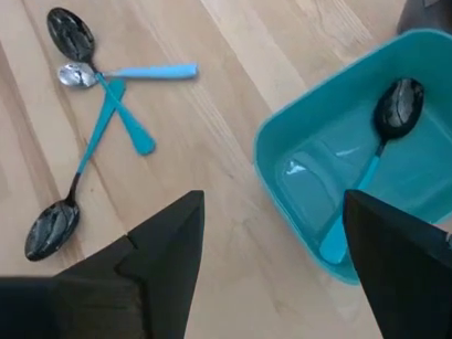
Suppose the picture is mirrored top-to-bottom. Is the light-blue handle located at <154, 72> then to the right or left of the black-bowled spoon located at <67, 32>?
A: right
B: left
A
Which of the light-blue handle located at <154, 72> or the blue handle located at <335, 240> would a right-to-left scan of the image pass over second?
A: the blue handle
B: the light-blue handle
B
If arms enter from the left and right edges of the photo and the nearer arm always does the grasp, should the right arm take the black-bowled spoon located at <67, 32>?
A: yes
B: no
B
